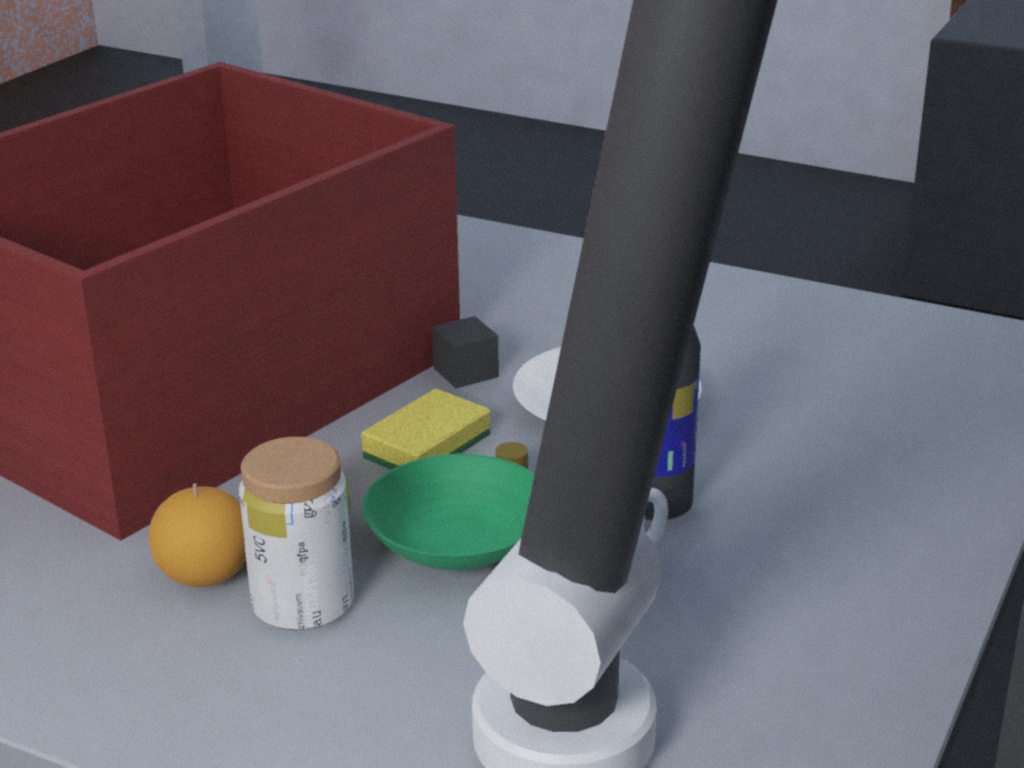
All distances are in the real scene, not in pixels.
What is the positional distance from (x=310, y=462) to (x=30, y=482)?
31.4 cm

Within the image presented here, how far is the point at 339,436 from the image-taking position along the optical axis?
137.7 centimetres

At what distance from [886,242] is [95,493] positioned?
231.3 cm

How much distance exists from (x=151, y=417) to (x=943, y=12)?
254.4cm

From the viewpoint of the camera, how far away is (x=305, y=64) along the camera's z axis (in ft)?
13.74

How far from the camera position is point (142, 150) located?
4.984 ft

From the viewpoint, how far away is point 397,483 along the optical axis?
1.26 meters

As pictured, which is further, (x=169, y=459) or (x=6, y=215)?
(x=6, y=215)

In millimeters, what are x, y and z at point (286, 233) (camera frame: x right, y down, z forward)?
(-178, -119, 1285)

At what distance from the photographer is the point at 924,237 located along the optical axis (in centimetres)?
296.6

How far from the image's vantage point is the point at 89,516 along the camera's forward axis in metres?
1.26

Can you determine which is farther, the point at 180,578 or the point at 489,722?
the point at 180,578

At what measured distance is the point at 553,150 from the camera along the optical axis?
3.74m

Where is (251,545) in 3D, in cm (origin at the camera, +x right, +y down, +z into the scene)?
(-17.9, 11.1, 111.6)

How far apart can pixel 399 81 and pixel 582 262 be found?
3.31m

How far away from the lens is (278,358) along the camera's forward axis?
1.32 m

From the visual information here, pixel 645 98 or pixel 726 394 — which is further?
pixel 726 394
